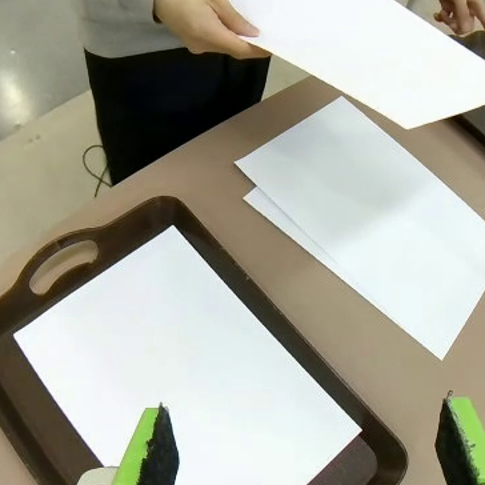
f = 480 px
Measure the white sheet at column 391, row 228 for me, longest side.
(A) 173.4 cm
(B) 99.5 cm
(C) 57.1 cm
(D) 32.7 cm
=> D
